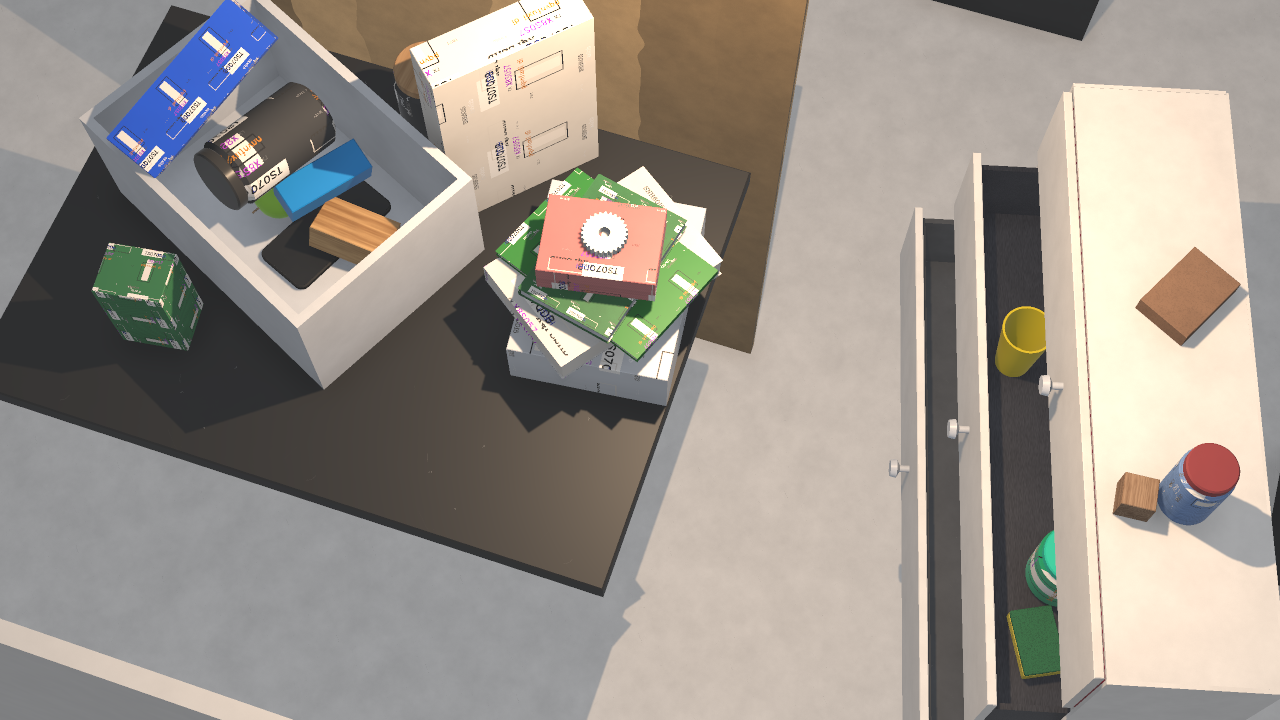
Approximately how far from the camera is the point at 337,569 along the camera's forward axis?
109.47 inches

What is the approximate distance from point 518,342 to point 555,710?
3.263ft

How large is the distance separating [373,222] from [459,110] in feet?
0.735

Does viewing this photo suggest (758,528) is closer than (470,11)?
No

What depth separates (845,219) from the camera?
10.030ft

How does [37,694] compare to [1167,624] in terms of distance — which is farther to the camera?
[1167,624]

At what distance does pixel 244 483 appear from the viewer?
2.842 meters

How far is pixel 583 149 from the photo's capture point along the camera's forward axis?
2.037 m

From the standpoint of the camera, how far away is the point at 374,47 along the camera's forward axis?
2424 mm

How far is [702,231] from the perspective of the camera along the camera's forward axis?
196.9 centimetres

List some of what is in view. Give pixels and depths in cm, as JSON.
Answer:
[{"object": "block", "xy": [323, 180], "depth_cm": 194.9}, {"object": "box", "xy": [512, 95], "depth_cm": 185.5}]

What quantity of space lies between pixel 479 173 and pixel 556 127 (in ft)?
0.349

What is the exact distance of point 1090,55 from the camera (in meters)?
3.207

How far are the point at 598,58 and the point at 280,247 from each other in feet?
1.743

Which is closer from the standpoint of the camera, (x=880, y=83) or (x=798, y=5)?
(x=798, y=5)

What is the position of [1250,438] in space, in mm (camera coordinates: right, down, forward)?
(736, 95, 1994)

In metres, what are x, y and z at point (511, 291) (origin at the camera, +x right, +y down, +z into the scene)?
(-0.146, -0.078, 1.873)

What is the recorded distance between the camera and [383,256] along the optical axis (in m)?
1.826
